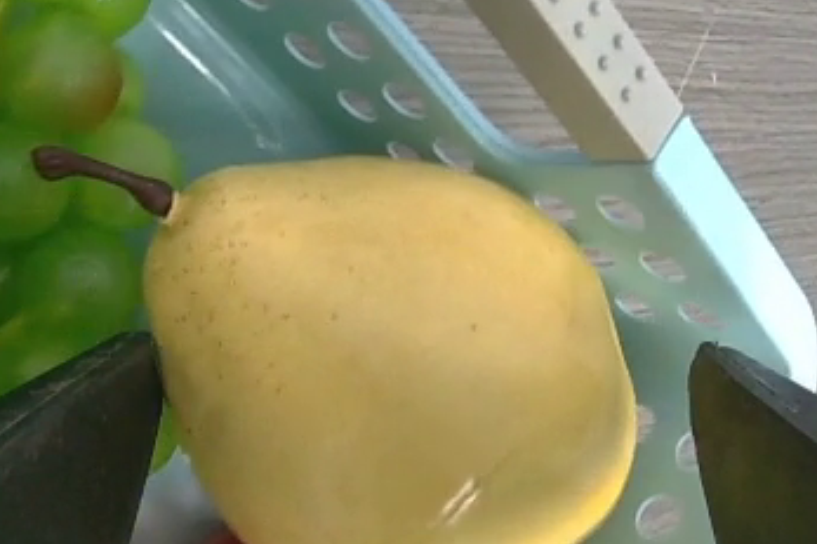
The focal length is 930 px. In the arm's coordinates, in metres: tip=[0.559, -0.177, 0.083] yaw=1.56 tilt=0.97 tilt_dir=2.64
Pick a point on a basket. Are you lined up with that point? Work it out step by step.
Basket: pixel (719, 300)
Spot straight below the gripper: (422, 356)
Error right in the image ≈ 0.042 m
Error up in the image ≈ 0.008 m
Image right, in the arm's axes = (cos(yaw), sin(yaw)) = (cos(1.56), sin(1.56)) = (0.011, 1.000)
Image up, in the arm's axes = (-sin(yaw), cos(yaw)) = (-1.000, 0.011)
Move = error right × image right + error up × image up = 0.042 × (0.011, 1.000) + 0.008 × (-1.000, 0.011) = (-0.008, 0.042) m
Goal = tip + move = (0.559, -0.177) + (-0.008, 0.042) = (0.551, -0.135) m
Distance to move = √((-0.008)² + 0.042²) = 0.043 m
Lined up (within 0.02 m)? 0.043 ≥ 0.02, so no
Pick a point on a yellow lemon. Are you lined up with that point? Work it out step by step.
Yellow lemon: pixel (389, 377)
Spot straight below the gripper: (422, 356)
Error right in the image ≈ -0.014 m
Error up in the image ≈ 0.000 m
Image right, in the arm's axes = (cos(yaw), sin(yaw)) = (cos(1.56), sin(1.56)) = (0.011, 1.000)
Image up, in the arm's axes = (-sin(yaw), cos(yaw)) = (-1.000, 0.011)
Move = error right × image right + error up × image up = -0.014 × (0.011, 1.000) + 0.000 × (-1.000, 0.011) = (0.000, -0.014) m
Goal = tip + move = (0.559, -0.177) + (0.000, -0.014) = (0.559, -0.191) m
Distance to move = √(0.000² + (-0.014)²) = 0.014 m
Lined up (within 0.02 m)? 0.014 < 0.02, so yes
